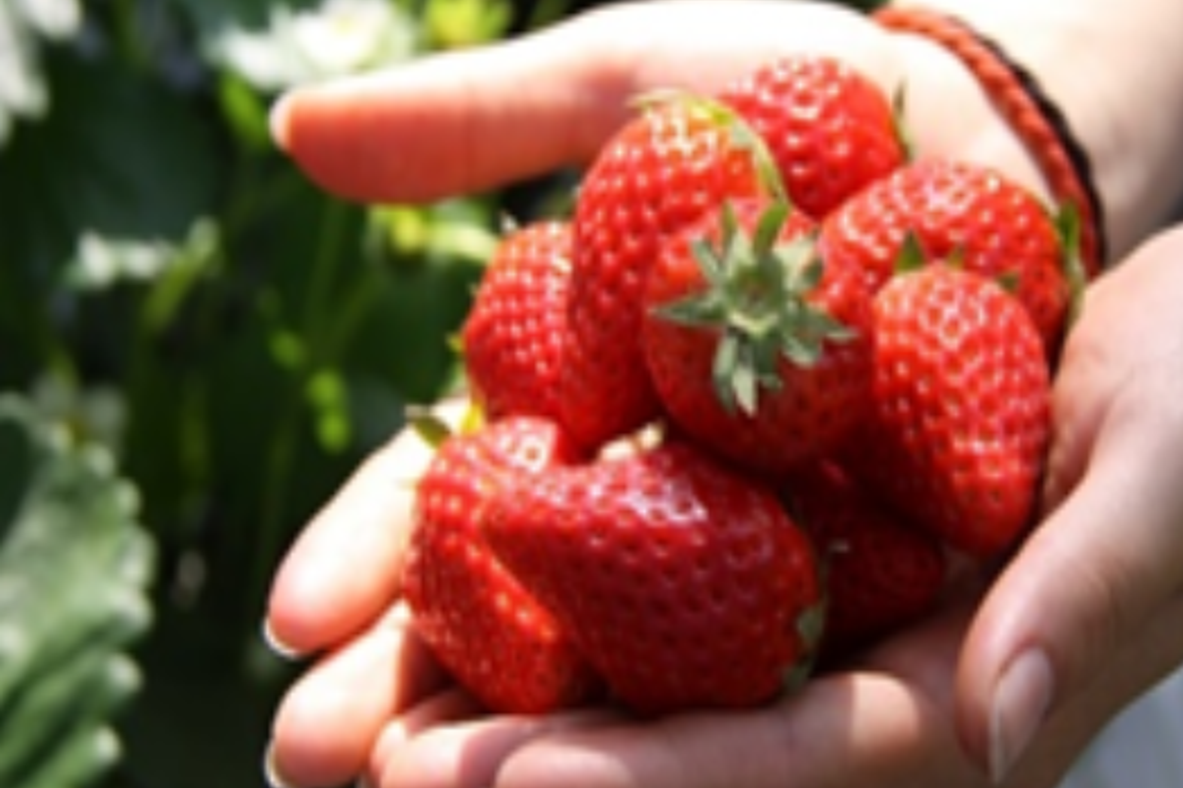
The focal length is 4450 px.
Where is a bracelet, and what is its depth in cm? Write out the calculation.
Position in the image: (1019, 116)
Edges: (908, 5), (1105, 254)
Apparent span = sqrt((1105 - 908)**2 + (254 - 5)**2) = 318 px
Physical span ~ 4.9 cm
Distance = focal length * physical span / apparent span = 4450 * 4.9 / 318 = 68.6 cm
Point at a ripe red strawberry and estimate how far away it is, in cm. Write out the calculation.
Position in the image: (633, 235)
Edges: (574, 434), (700, 100)
Apparent span = sqrt((700 - 574)**2 + (434 - 100)**2) = 357 px
Physical span ~ 5.1 cm
Distance = focal length * physical span / apparent span = 4450 * 5.1 / 357 = 63.6 cm
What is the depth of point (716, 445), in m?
0.622
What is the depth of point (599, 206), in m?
0.636
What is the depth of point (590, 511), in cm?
60.9
